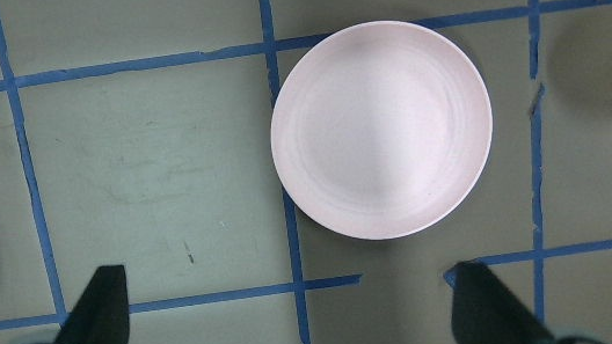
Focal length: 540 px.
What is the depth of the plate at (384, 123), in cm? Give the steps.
Real size ≈ 19.7 cm
Edge pixels: (271, 130), (492, 130)
Size in pixels = 492 − 271 = 221 px
Depth = focal length × real size ÷ size in pixels = 540 × 19.7 ÷ 221 = 48.1 cm
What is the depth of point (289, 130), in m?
0.497
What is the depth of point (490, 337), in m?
0.121
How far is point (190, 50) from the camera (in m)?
0.493
